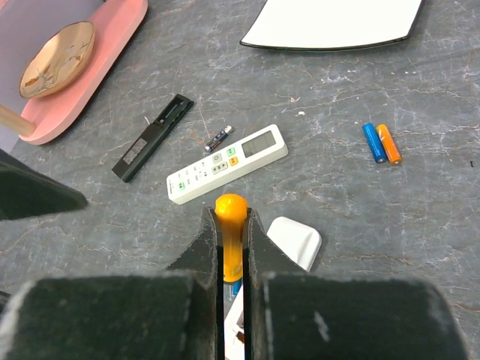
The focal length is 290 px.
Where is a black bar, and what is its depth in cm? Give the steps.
Position in the image: (154, 137)
Opposite edges: (119, 177), (185, 97)
Apparent size = sqrt((185 - 119)^2 + (177 - 97)^2) = 104 px
Real size: about 14.7 cm
Depth = focal length * real size / apparent size = 290 * 14.7 / 104 = 41.0 cm
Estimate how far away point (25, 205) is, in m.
0.220
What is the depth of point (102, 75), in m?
0.547
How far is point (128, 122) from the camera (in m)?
0.476
